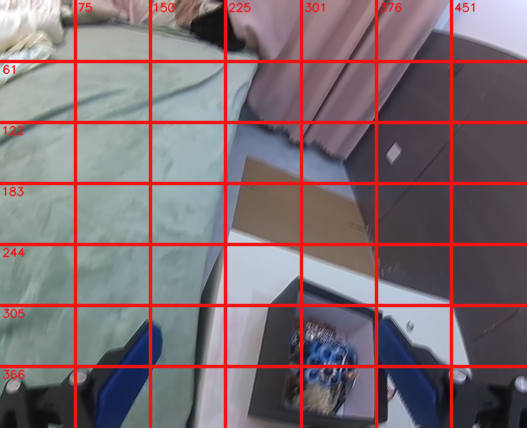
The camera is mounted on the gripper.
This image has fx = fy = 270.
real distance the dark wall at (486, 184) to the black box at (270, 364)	95.4cm.
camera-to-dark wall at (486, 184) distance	69.3cm.
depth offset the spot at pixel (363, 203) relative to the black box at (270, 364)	124.1cm.
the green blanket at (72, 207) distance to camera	24.0cm.
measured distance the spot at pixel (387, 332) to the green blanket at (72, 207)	30.5cm.
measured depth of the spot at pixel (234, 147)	136.5cm.
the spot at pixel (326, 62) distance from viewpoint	128.7cm.
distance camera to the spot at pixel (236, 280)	26.8cm.
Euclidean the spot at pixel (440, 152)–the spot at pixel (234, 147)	99.8cm.
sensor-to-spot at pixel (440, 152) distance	96.1cm.
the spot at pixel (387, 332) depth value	9.3cm.
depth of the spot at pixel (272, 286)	28.1cm.
